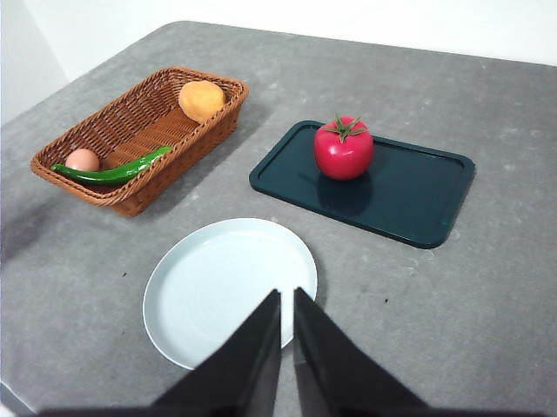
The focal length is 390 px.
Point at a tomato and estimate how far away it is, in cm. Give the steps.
Position in the image: (344, 148)
Endpoints: (343, 116), (343, 180)
Size in the image = 180 - 116 = 64 px
Real size: about 8.2 cm
Distance from the camera = focal length * real size / size in the image = 390 * 8.2 / 64 = 50.0 cm
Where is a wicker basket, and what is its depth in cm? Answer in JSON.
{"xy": [131, 195], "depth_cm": 48.6}
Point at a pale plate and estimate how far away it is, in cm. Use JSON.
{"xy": [201, 296], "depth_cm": 42.3}
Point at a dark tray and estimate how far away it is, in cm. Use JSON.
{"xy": [418, 195], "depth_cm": 48.2}
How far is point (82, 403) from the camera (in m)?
0.367
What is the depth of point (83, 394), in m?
0.372
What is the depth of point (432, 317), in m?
0.380
